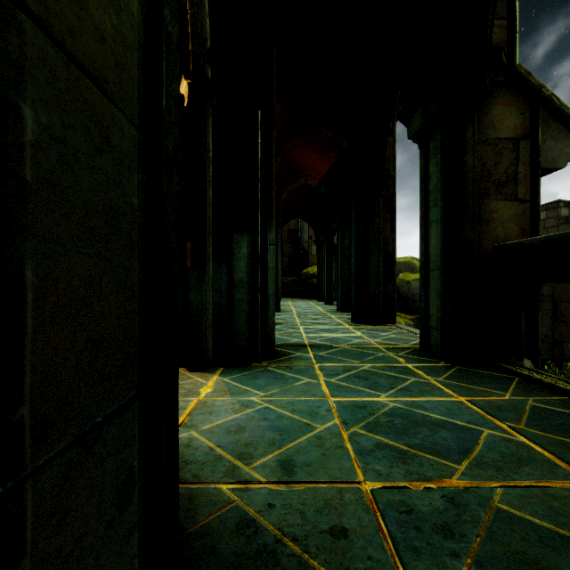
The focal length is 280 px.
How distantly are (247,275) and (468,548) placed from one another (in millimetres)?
2560

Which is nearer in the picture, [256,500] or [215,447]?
[256,500]

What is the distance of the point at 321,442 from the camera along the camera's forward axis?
1.59 m

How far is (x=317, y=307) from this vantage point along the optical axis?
11117 millimetres

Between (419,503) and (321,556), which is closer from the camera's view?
(321,556)

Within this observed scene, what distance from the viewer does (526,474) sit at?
1.33 m

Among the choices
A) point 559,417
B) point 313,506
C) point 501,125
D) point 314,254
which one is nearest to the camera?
point 313,506

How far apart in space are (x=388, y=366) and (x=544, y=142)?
300cm

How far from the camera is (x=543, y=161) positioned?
313 cm

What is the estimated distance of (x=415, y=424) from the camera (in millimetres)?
1812

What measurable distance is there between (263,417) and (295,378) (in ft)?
2.80

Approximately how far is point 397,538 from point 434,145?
3.95 m

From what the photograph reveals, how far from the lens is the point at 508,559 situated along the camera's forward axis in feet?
3.03

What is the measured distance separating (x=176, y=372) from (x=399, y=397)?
190 cm

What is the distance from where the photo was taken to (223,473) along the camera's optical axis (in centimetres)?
133

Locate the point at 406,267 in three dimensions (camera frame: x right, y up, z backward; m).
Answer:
(7.10, 1.01, -16.64)

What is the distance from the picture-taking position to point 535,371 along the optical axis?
9.07 feet

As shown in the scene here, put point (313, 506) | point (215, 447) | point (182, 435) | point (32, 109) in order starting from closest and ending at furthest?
1. point (32, 109)
2. point (313, 506)
3. point (215, 447)
4. point (182, 435)

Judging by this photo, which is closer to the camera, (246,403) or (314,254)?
(246,403)

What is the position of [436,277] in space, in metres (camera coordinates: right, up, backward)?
(1.86, 0.09, -3.49)

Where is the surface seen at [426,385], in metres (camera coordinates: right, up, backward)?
(1.25, -0.89, -2.52)

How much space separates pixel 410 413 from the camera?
77.2 inches

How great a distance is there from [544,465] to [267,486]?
1359 mm
